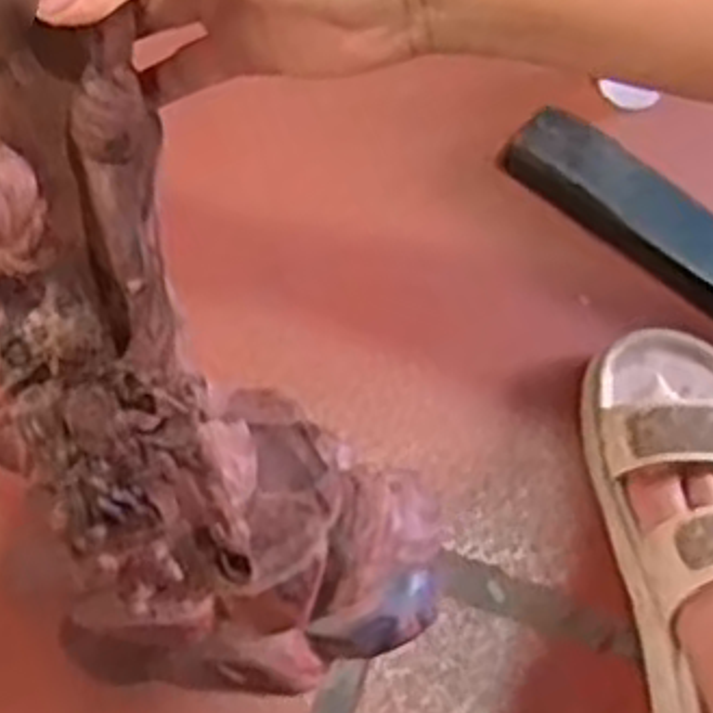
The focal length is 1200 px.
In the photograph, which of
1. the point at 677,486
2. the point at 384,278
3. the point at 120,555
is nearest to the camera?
the point at 120,555

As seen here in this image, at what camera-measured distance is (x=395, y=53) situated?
34.0 cm

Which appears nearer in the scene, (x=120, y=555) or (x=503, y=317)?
(x=120, y=555)

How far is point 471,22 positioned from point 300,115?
1.114 ft

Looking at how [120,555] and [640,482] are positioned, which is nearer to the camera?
[120,555]

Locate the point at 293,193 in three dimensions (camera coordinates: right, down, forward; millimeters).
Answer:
(-35, -90, 658)

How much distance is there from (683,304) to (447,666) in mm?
227

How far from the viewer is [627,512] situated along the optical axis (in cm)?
61.8

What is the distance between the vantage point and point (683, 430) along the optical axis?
1.979 ft

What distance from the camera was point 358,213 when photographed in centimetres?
66.7

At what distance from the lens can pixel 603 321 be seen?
2.238ft

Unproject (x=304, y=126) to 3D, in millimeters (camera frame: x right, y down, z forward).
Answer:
(-29, -127, 658)

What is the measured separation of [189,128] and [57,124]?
0.948ft

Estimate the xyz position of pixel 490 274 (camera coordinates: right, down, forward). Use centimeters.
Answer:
(7.3, -4.7, 67.8)

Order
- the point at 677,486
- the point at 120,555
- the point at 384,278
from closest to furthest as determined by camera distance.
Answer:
the point at 120,555, the point at 677,486, the point at 384,278

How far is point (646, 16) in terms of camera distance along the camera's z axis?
0.305m

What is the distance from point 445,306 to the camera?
0.672 meters

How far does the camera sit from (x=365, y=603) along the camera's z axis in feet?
1.824

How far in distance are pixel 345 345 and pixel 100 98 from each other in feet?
1.100

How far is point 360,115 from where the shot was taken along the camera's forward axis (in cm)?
66.7

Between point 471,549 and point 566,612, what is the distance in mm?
53

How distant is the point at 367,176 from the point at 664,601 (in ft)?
0.848
